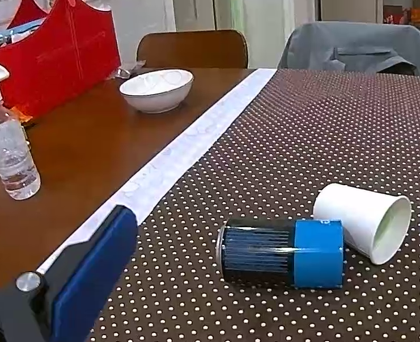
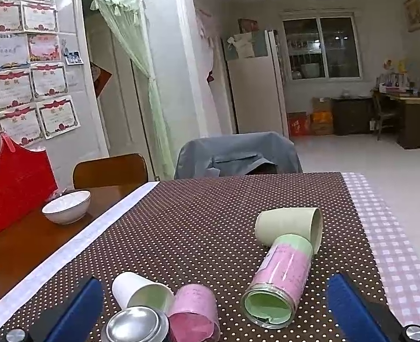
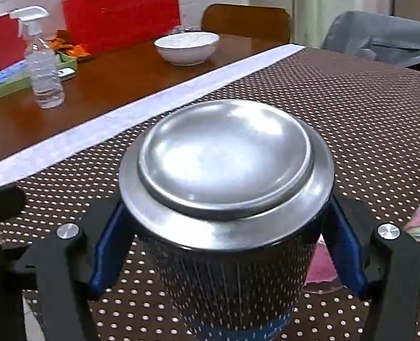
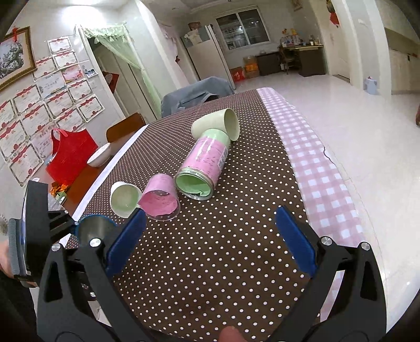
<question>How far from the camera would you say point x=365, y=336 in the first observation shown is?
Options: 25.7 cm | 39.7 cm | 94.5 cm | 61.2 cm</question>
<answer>25.7 cm</answer>
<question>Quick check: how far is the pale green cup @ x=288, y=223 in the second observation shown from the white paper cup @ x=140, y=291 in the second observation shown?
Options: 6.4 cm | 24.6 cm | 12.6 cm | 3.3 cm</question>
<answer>24.6 cm</answer>
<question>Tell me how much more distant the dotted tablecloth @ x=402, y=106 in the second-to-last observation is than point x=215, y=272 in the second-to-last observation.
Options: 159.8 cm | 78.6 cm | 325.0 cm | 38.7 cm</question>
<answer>38.7 cm</answer>
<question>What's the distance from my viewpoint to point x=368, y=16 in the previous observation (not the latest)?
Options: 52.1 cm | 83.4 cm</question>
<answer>83.4 cm</answer>
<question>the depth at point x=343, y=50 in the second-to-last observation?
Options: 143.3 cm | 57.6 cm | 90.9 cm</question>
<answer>90.9 cm</answer>
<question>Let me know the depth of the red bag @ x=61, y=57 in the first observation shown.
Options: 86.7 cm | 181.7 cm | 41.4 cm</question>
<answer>86.7 cm</answer>
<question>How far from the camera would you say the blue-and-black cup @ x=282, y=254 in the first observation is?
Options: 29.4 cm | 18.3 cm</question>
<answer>29.4 cm</answer>
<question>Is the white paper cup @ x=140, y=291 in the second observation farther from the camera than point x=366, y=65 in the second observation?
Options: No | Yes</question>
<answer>No</answer>
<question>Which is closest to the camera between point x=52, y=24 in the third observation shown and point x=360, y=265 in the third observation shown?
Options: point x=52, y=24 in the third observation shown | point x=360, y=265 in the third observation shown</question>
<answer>point x=360, y=265 in the third observation shown</answer>
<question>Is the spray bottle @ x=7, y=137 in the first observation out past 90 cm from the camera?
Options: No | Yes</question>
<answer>No</answer>
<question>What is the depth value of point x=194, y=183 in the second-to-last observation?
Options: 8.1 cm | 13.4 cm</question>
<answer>8.1 cm</answer>
